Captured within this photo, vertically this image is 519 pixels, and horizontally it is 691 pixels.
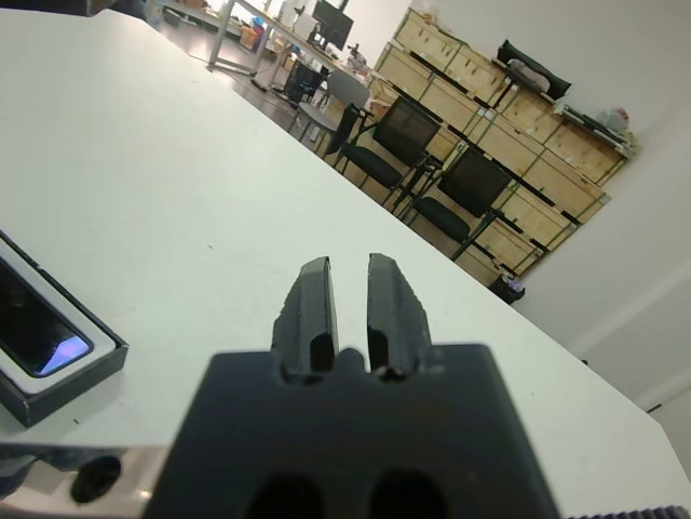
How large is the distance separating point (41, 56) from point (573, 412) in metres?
0.818

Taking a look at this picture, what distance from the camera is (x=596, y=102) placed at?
2.574 metres

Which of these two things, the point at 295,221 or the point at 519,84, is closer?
the point at 295,221

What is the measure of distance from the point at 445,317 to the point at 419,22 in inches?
128.37

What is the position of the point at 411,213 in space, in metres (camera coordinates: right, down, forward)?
(0.473, -0.550, 2.761)

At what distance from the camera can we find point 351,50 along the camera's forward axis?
3.299m

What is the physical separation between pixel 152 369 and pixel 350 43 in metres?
3.992

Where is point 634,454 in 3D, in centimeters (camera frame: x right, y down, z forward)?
(38.7, 24.7, 43.5)

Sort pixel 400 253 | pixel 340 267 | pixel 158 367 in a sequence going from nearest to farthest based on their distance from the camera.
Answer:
pixel 158 367, pixel 340 267, pixel 400 253

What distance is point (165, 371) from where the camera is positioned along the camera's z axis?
0.190 m

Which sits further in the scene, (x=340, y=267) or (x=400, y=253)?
(x=400, y=253)

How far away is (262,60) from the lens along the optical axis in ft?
12.938

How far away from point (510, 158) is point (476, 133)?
362 mm

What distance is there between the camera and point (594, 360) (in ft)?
8.925

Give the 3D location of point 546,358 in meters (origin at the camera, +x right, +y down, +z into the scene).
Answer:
(0.308, 0.131, 0.519)

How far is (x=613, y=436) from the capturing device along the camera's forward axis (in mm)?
441

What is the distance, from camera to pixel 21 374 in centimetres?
13.3

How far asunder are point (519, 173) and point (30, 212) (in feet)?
10.281

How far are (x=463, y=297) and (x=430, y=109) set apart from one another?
2.868 meters

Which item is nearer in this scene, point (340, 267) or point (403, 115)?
point (340, 267)

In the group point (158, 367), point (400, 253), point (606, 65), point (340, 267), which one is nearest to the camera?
point (158, 367)

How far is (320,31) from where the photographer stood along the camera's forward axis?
125.71 inches

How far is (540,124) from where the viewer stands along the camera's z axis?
2640 mm
